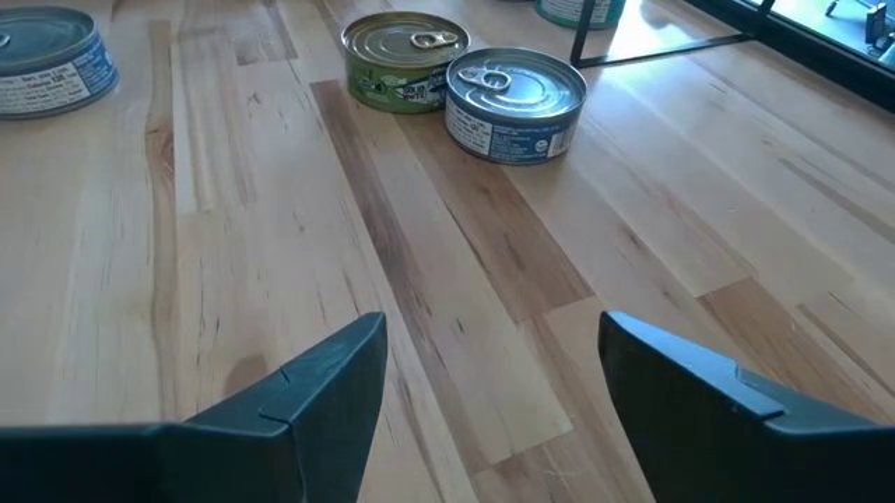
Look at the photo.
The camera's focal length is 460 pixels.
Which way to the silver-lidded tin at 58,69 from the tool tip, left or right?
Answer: left
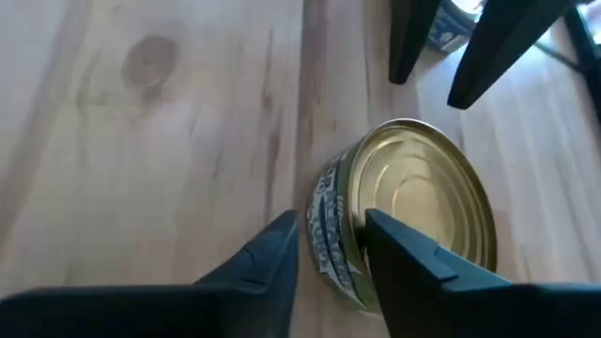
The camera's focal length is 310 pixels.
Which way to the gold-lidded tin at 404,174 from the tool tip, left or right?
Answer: right
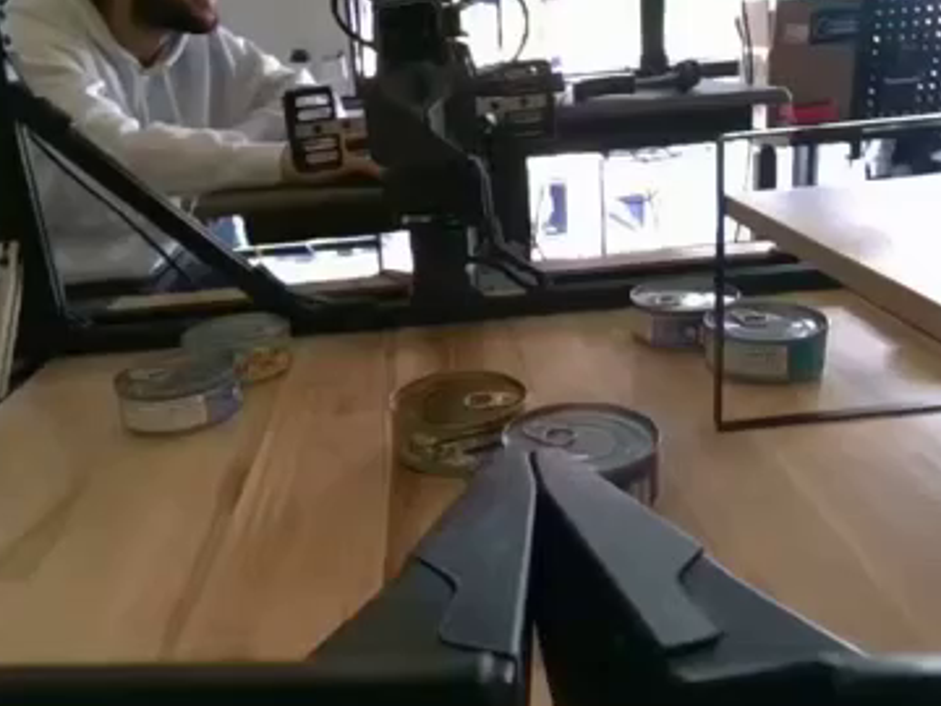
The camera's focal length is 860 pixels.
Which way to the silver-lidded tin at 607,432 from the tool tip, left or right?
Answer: right
